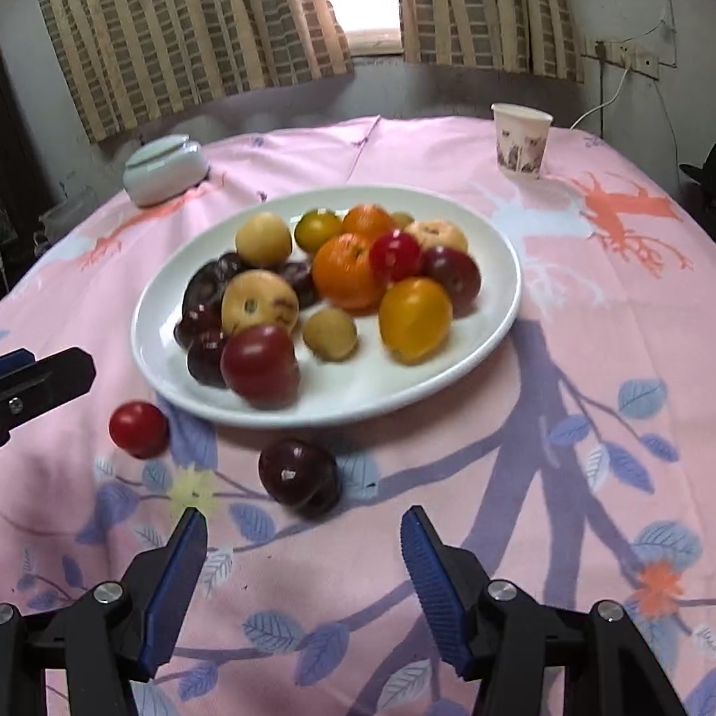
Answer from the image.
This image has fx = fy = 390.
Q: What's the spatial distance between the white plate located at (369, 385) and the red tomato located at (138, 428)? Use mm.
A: Best guess: 125 mm.
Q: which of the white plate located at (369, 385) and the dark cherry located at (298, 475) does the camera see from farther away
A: It's the white plate.
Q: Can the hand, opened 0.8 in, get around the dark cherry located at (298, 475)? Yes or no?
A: no
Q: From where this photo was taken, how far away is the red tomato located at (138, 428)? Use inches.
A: Roughly 7.8 in from the viewpoint.
